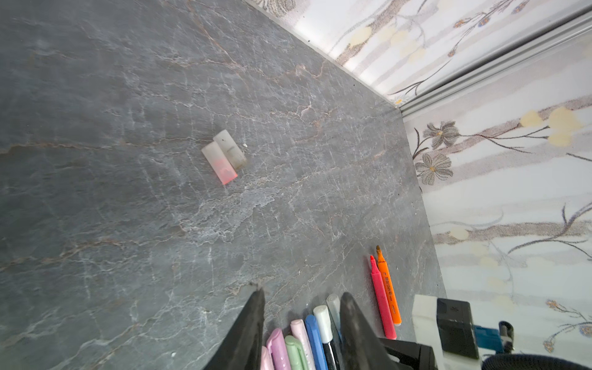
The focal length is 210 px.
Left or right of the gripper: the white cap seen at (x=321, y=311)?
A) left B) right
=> B
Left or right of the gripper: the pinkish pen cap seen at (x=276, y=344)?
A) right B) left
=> B
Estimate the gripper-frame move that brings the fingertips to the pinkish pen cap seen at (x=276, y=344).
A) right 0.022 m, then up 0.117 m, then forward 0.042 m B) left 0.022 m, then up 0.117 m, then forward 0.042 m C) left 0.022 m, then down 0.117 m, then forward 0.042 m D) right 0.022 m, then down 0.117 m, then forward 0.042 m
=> C
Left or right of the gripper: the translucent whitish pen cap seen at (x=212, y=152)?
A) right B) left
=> B
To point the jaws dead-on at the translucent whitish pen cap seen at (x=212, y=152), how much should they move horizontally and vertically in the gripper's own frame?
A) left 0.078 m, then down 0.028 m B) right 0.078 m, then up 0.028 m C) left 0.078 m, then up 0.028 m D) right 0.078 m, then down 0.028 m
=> C
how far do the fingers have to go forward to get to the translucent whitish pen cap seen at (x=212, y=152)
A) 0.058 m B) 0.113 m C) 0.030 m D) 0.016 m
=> B
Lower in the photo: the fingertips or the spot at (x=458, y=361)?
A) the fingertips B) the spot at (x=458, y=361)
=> B
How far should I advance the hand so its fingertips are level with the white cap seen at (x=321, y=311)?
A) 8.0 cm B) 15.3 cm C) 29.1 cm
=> A
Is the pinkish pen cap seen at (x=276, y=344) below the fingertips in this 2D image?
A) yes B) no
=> A
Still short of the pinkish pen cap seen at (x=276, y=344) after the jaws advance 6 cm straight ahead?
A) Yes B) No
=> B
